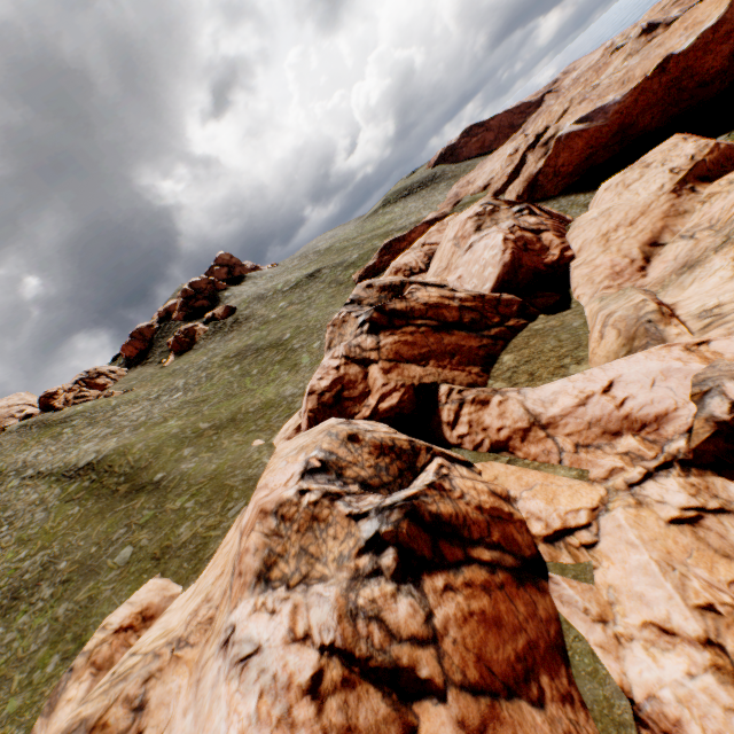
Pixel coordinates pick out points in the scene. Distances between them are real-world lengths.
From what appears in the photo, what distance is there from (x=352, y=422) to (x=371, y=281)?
1514cm

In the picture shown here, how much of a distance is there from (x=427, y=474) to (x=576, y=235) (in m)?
23.7

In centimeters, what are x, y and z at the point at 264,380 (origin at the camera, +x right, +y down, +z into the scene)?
(-1059, 136, 3788)

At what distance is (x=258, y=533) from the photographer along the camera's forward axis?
39.8 ft

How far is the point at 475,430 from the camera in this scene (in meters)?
18.6

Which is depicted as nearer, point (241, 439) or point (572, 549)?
point (572, 549)

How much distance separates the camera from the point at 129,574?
71.4 ft

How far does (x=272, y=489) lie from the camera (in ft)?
45.9

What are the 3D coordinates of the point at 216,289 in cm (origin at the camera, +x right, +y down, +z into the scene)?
(-2861, -1469, 6962)

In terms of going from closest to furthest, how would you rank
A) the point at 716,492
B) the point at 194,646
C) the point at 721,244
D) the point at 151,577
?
the point at 716,492 → the point at 194,646 → the point at 721,244 → the point at 151,577

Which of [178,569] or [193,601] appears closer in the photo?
[193,601]

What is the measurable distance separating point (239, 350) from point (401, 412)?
3419 centimetres

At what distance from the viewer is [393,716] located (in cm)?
805

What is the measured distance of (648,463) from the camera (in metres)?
13.1

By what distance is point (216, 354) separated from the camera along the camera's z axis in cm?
5128

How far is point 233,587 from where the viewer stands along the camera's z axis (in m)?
12.2

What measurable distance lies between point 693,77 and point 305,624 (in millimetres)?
57175

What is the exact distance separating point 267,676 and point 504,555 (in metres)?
7.67

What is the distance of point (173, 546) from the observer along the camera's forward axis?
22.1 m

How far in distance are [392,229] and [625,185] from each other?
1536 inches

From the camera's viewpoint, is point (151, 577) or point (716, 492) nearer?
point (716, 492)

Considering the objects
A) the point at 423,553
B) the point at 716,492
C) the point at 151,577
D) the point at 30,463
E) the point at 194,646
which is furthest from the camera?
the point at 30,463

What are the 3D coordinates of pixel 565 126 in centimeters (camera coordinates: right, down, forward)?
(2225, -2686, 4103)
